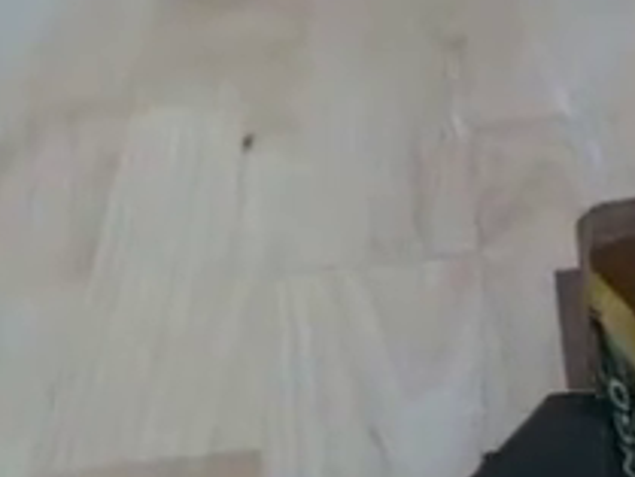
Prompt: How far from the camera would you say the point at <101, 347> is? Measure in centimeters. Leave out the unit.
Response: 23.8

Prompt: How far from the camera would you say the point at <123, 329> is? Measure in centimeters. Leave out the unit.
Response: 24.0

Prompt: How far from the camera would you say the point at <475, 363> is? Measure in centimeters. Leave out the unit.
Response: 21.0

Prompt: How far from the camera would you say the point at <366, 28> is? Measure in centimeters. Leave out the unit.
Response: 29.5

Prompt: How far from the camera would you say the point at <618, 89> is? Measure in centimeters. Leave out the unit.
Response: 25.4

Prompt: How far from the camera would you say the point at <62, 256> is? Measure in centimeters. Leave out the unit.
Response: 26.1

